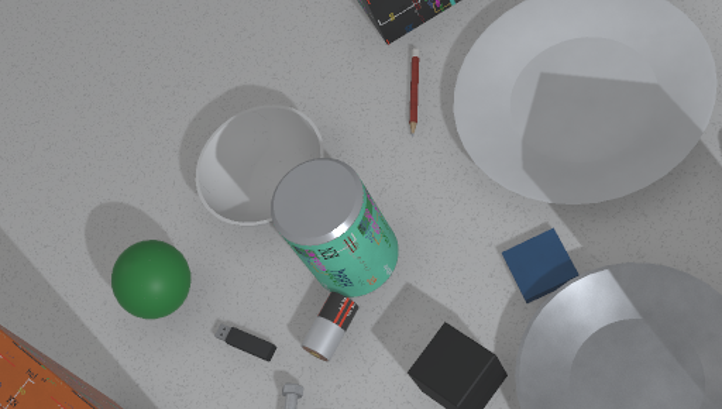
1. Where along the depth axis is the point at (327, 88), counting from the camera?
The distance from the camera to the point at (327, 88) is 107.0 centimeters.
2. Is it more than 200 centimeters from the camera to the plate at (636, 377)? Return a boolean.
False
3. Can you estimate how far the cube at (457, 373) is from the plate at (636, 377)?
The plate at (636, 377) and the cube at (457, 373) are 13.0 centimeters apart.
